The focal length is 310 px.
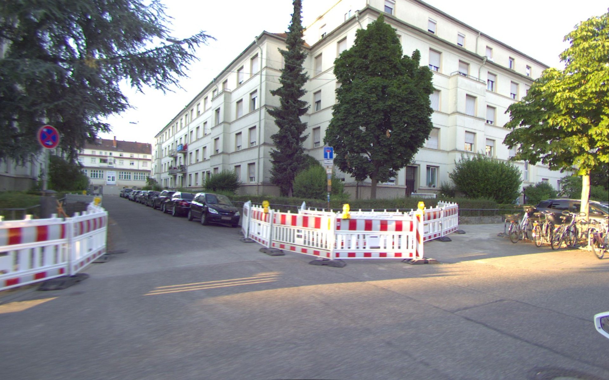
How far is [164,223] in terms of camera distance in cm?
1353

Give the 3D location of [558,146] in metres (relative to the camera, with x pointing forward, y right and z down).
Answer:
(10.64, 8.58, -1.50)

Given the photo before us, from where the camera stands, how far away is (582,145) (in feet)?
34.1

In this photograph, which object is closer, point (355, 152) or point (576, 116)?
point (576, 116)

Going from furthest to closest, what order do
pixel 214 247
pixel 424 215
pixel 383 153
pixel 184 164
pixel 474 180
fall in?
pixel 184 164, pixel 474 180, pixel 383 153, pixel 424 215, pixel 214 247

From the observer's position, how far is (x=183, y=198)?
17746 millimetres

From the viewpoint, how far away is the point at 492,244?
9.82 m

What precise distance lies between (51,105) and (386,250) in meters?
11.3

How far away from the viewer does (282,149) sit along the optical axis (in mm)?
20850

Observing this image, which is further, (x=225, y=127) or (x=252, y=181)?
(x=225, y=127)

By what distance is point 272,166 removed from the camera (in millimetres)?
20705

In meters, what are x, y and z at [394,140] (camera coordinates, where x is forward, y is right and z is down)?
(14.62, 4.10, -2.34)

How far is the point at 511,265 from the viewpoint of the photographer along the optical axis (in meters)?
7.49

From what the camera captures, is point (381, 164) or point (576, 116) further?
point (381, 164)

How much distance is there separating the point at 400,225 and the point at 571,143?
25.4 ft

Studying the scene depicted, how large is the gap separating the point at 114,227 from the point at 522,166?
124ft

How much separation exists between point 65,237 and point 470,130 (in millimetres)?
28676

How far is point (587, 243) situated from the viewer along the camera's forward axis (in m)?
8.61

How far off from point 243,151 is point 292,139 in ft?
30.3

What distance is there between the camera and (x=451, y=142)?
84.4 feet

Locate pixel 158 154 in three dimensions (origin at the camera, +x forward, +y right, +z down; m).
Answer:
(66.35, -31.60, -7.78)

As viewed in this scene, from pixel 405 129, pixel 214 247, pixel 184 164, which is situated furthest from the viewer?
pixel 184 164

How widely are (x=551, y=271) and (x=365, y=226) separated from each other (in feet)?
13.5
